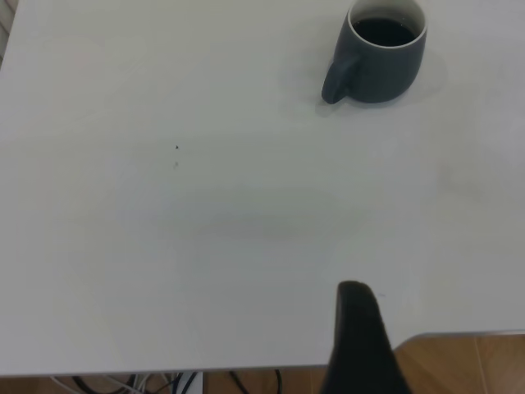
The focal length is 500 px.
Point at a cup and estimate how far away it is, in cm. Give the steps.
Location: (380, 47)
Opposite edges: (337, 41), (418, 67)
Apparent span = √((418 - 337)² + (67 - 41)²) = 85 px
Real span ≈ 9.0 cm
Distance from the camera = focal length · real span / apparent span = 500 · 9.0 / 85 = 52.9 cm
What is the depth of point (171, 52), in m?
0.605
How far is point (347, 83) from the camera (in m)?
0.531
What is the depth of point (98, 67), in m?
0.597
